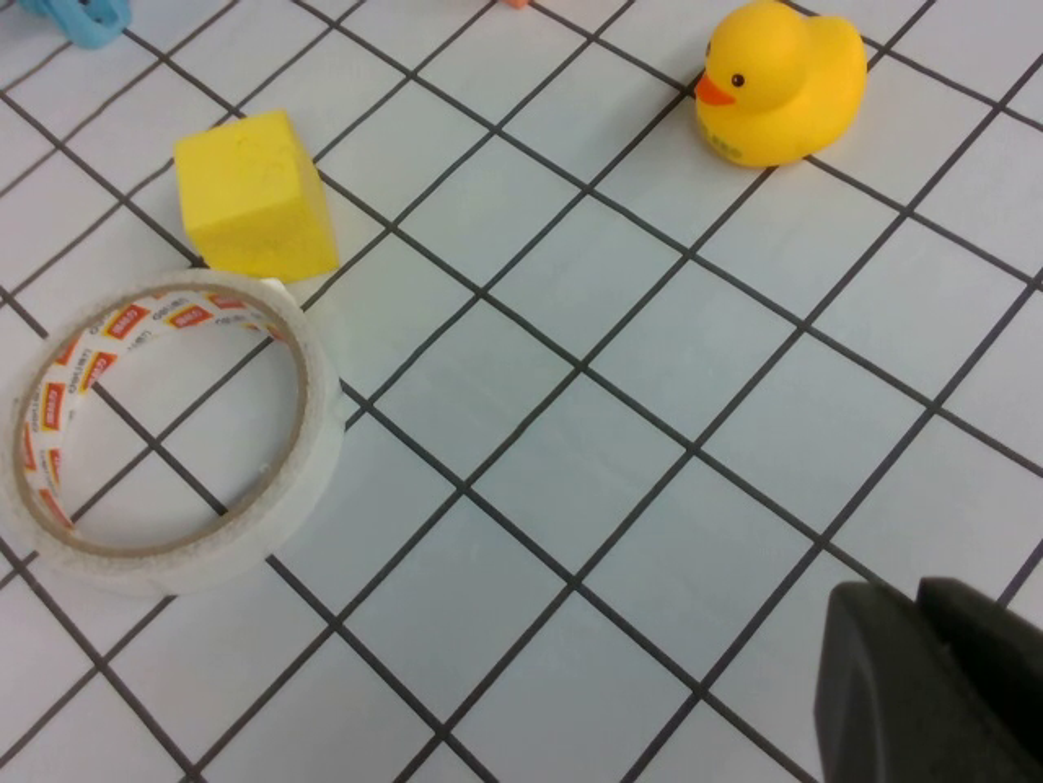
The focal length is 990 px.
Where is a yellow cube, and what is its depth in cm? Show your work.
Location: (253, 196)
Opposite edges: (232, 122), (271, 276)
Span in pixels = √((271 - 232)² + (276 - 122)²) = 159 px
True span ≈ 4.4 cm
Distance = focal length · true span / span in pixels = 990 · 4.4 / 159 = 27.4 cm
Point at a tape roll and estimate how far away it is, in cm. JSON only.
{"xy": [165, 428], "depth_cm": 28.2}
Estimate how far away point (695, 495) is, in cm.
25.2
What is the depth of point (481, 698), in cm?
23.6
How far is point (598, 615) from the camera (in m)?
0.241
